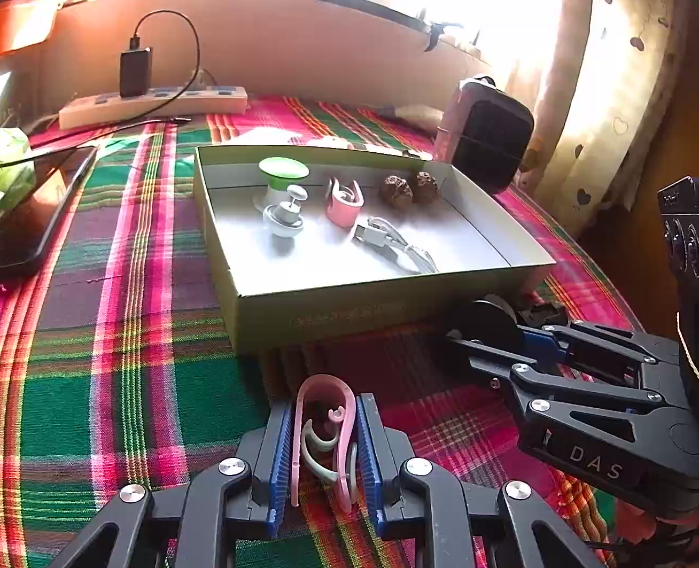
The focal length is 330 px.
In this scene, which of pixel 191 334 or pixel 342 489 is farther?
pixel 191 334

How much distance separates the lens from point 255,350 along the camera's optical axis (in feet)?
0.44

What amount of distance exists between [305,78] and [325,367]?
0.54 m

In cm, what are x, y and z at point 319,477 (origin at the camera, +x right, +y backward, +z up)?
(-0.9, -9.7, -6.5)

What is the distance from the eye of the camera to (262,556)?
79mm

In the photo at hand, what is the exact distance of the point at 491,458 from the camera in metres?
0.13

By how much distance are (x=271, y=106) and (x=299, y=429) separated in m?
0.47

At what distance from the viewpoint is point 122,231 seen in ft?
0.55

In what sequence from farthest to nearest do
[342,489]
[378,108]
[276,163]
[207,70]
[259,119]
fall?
[378,108] > [207,70] > [259,119] > [276,163] > [342,489]

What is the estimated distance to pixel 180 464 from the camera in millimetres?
93

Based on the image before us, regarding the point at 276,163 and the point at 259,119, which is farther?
the point at 259,119

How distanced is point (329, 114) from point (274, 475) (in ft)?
1.67

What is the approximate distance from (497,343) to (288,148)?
192 millimetres

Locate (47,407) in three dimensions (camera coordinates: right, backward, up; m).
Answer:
(-0.122, -0.084, -0.046)

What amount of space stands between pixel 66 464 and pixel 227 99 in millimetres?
410

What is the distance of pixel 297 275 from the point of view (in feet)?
0.58

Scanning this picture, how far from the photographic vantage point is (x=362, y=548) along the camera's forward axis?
0.09 metres

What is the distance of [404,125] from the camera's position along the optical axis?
0.54m

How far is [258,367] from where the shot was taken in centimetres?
13.2

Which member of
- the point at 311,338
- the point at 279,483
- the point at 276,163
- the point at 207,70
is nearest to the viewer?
the point at 279,483

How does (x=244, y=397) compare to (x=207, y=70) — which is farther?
(x=207, y=70)

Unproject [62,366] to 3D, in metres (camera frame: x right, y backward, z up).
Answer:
(-0.124, -0.099, -0.032)

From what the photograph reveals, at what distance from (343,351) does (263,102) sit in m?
0.44
